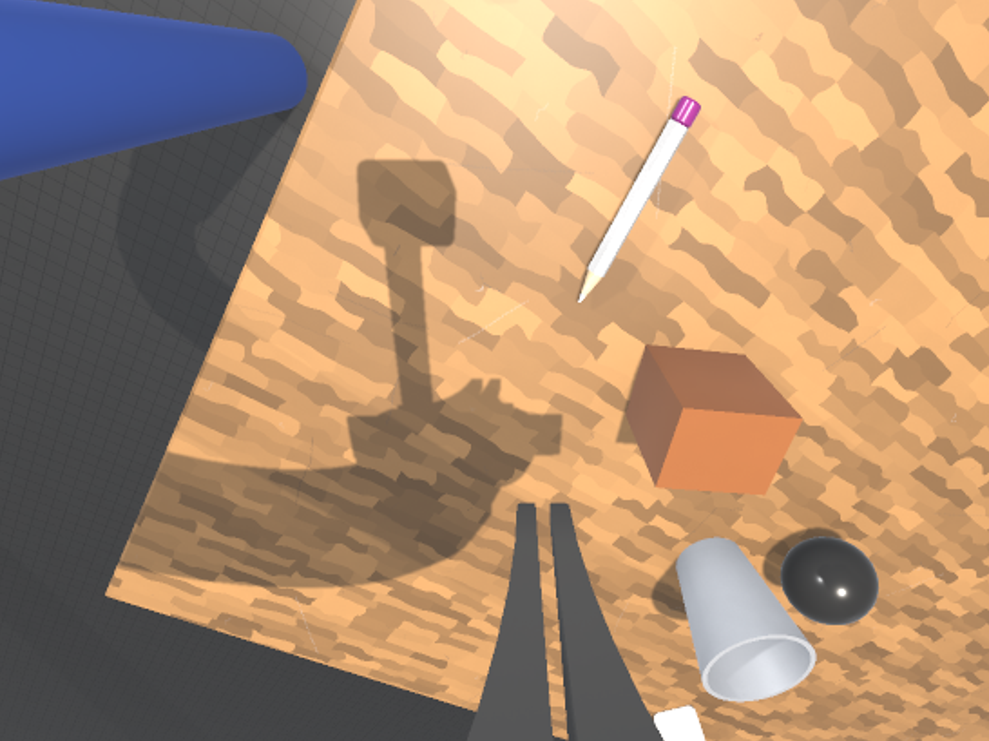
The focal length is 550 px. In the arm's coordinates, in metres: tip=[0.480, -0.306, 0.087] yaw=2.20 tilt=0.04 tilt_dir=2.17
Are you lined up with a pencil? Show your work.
Pencil: pixel (642, 191)
Where the gripper would land: (514, 312)
Offset right in the image ≈ 0.055 m
Offset up in the image ≈ 0.058 m
Image right, in the arm's axes = (cos(yaw), sin(yaw)) = (cos(2.20), sin(2.20)) = (-0.589, 0.808)
Image up, in the arm's axes = (-sin(yaw), cos(yaw)) = (-0.808, -0.589)
Move = offset right · image right + offset up · image up = 0.055 · (-0.589, 0.808) + 0.058 · (-0.808, -0.589) = (-0.079, 0.010) m
Target = tip + move = (0.480, -0.306) + (-0.079, 0.010) = (0.401, -0.296) m
Distance to move = √((-0.079)² + 0.010²) = 0.080 m
Lined up (within 0.02 m)? 0.080 ≥ 0.02, so no
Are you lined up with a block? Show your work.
Block: pixel (709, 421)
Where the gripper would land: (514, 312)
Offset right in the image ≈ 0.082 m
Offset up in the image ≈ -0.025 m
Image right, in the arm's axes = (cos(yaw), sin(yaw)) = (cos(2.20), sin(2.20)) = (-0.589, 0.808)
Image up, in the arm's axes = (-sin(yaw), cos(yaw)) = (-0.808, -0.589)
Move = offset right · image right + offset up · image up = 0.082 · (-0.589, 0.808) + (-0.025) · (-0.808, -0.589) = (-0.028, 0.081) m
Target = tip + move = (0.480, -0.306) + (-0.028, 0.081) = (0.452, -0.225) m
Distance to move = √((-0.028)² + 0.081²) = 0.086 m
Lined up (within 0.02 m)? 0.086 ≥ 0.02, so no
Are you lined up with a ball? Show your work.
Ball: pixel (830, 580)
Where the gripper would land: (514, 312)
Offset right in the image ≈ 0.194 m
Offset up in the image ≈ -0.158 m
Image right, in the arm's axes = (cos(yaw), sin(yaw)) = (cos(2.20), sin(2.20)) = (-0.589, 0.808)
Image up, in the arm's axes = (-sin(yaw), cos(yaw)) = (-0.808, -0.589)
Move = offset right · image right + offset up · image up = 0.194 · (-0.589, 0.808) + (-0.158) · (-0.808, -0.589) = (0.013, 0.250) m
Target = tip + move = (0.480, -0.306) + (0.013, 0.250) = (0.493, -0.056) m
Distance to move = √(0.013² + 0.250²) = 0.250 m
Lined up (within 0.02 m)? 0.250 ≥ 0.02, so no
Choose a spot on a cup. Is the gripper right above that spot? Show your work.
Cup: pixel (739, 618)
Where the gripper would land: (514, 312)
Offset right in the image ≈ 0.126 m
Offset up in the image ≈ -0.158 m
Image right, in the arm's axes = (cos(yaw), sin(yaw)) = (cos(2.20), sin(2.20)) = (-0.589, 0.808)
Image up, in the arm's axes = (-sin(yaw), cos(yaw)) = (-0.808, -0.589)
Move = offset right · image right + offset up · image up = 0.126 · (-0.589, 0.808) + (-0.158) · (-0.808, -0.589) = (0.053, 0.195) m
Target = tip + move = (0.480, -0.306) + (0.053, 0.195) = (0.533, -0.111) m
Distance to move = √(0.053² + 0.195²) = 0.202 m
Lined up (within 0.02 m)? 0.202 ≥ 0.02, so no
